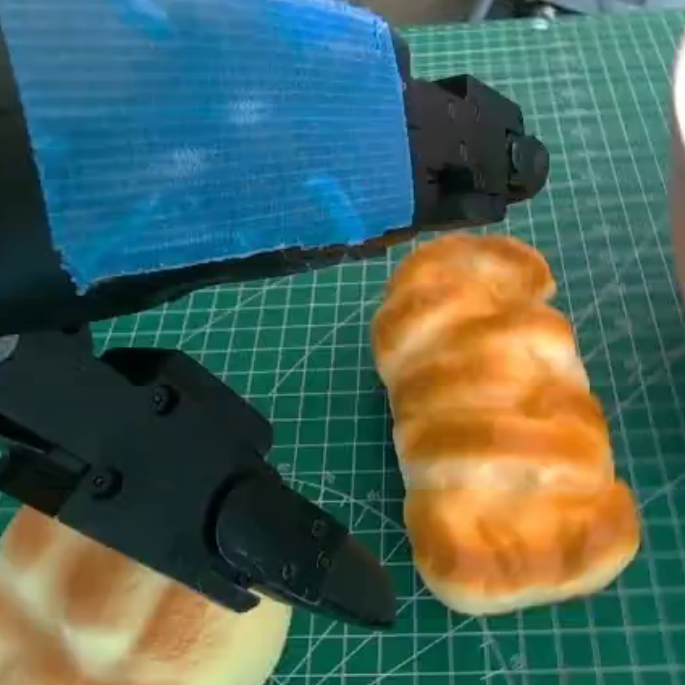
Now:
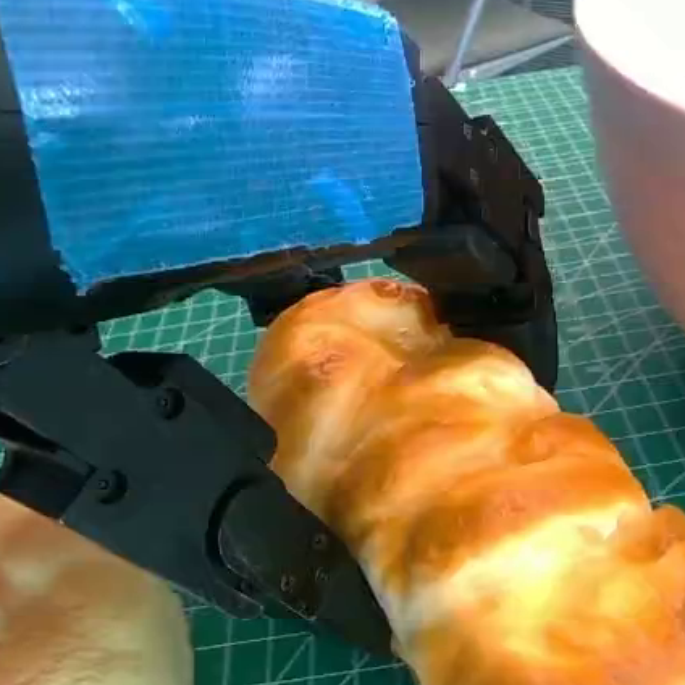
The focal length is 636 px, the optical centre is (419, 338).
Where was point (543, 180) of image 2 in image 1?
[605, 151]
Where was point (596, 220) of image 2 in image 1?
[652, 208]
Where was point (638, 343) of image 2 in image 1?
[671, 343]
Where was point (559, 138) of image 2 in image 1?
[628, 102]
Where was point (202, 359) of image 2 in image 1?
[284, 307]
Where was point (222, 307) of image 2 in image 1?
hidden
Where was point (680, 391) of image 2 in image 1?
out of view
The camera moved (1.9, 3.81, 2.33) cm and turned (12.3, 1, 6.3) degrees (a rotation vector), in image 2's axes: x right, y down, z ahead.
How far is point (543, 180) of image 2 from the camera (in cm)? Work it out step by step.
Same point in image 1: (605, 151)
Lens distortion: small
Corrected for the turn = (605, 151) rotated by (-12.3, -1, -6.3) degrees = (572, 275)
Disparity in y = 275 − 180 = 95 px
Pixels from centre = 275 − 338 = -63 px
Depth = (focal length × move down − pixels from centre × move ahead) ÷ disparity = (636 × 3.81 − (-63) × 2.33) ÷ 95 = (2423.16 − (-146.79)) ÷ 95 = 2569.95 ÷ 95 = 27.1 cm
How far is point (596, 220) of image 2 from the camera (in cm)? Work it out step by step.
Same point in image 1: (652, 208)
Lens distortion: small
Corrected for the turn = (652, 208) rotated by (-12.3, -1, -6.3) degrees = (626, 323)
Disparity in y = 323 − 220 = 103 px
Pixels from centre = 323 − 338 = -15 px
Depth = (focal length × move down − pixels from centre × move ahead) ÷ disparity = (636 × 3.81 − (-15) × 2.33) ÷ 103 = (2423.16 − (-34.95)) ÷ 103 = 2458.11 ÷ 103 = 23.9 cm
